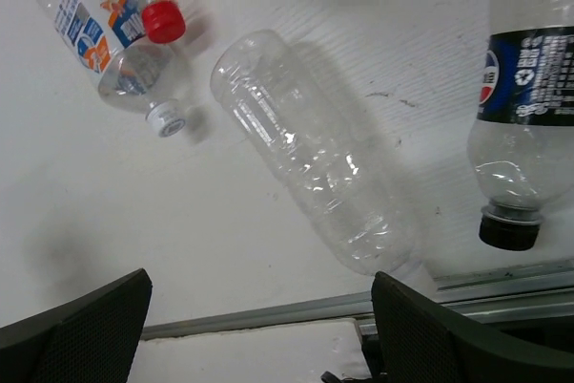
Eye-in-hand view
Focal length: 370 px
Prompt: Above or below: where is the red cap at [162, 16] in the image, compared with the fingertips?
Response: The red cap at [162, 16] appears above the fingertips in the image.

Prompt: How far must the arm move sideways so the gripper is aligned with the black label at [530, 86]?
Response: I'd say 12.2 centimetres right.

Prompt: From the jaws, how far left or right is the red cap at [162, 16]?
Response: Just about 8.1 centimetres left.

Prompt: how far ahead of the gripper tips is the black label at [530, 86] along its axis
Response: 7.8 centimetres from the fingertips.

